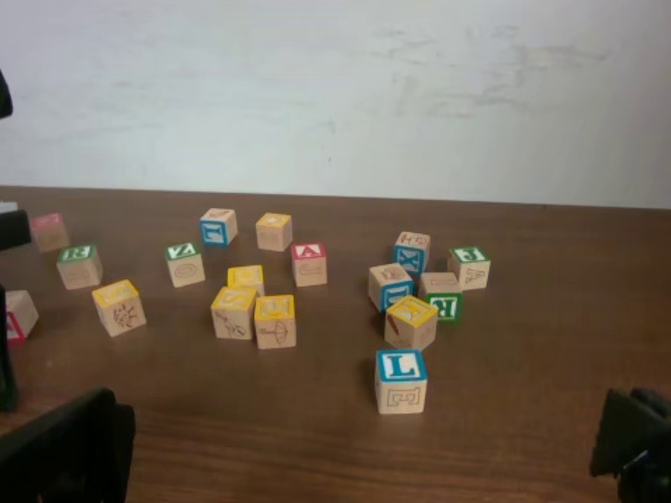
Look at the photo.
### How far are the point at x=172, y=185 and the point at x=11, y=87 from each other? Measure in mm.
242mm

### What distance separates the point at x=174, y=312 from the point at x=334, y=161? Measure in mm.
305mm

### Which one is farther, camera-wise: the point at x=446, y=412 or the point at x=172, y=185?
the point at x=172, y=185

